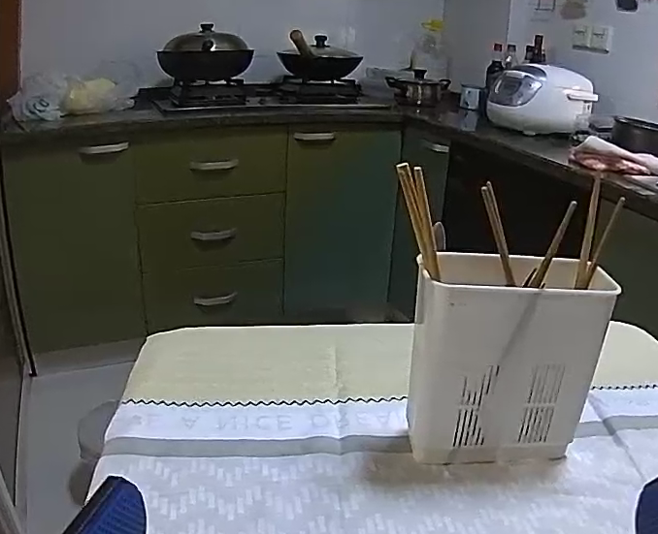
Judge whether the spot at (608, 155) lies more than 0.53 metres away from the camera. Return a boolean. True
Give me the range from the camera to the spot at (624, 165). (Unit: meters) 1.23 metres or so.
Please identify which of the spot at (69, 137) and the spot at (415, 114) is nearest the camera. The spot at (69, 137) is in front.
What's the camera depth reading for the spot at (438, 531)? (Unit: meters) Approximately 0.38 metres.
